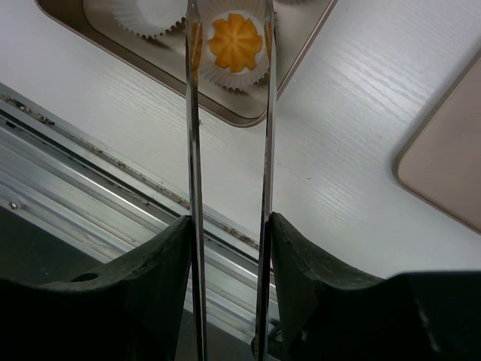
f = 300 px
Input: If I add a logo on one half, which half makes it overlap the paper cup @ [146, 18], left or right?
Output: left
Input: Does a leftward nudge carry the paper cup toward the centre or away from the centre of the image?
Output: away from the centre
